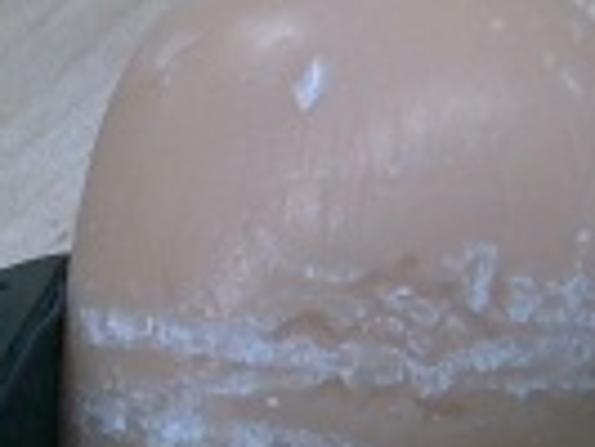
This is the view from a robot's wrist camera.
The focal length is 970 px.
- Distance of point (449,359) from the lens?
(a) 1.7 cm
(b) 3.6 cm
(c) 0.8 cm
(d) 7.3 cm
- (d) 7.3 cm
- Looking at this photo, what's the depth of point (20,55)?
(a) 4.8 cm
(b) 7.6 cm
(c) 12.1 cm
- (c) 12.1 cm
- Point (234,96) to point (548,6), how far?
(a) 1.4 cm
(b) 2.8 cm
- (b) 2.8 cm
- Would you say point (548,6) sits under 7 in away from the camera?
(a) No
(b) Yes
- (b) Yes
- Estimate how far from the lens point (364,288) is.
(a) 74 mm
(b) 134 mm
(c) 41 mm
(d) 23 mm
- (a) 74 mm
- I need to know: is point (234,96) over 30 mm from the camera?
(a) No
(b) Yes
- (b) Yes
